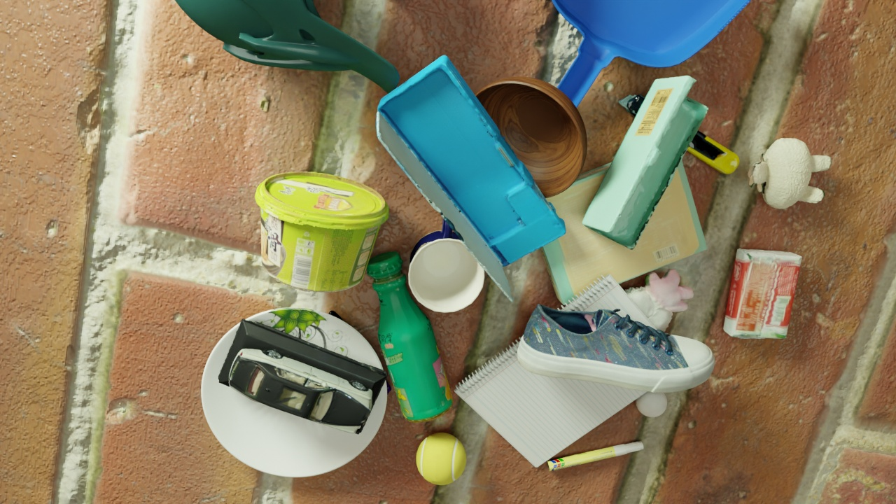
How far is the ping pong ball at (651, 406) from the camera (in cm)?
85.3
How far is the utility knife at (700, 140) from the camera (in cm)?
78.7
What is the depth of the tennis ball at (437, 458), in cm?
83.5
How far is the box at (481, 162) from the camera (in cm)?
67.8
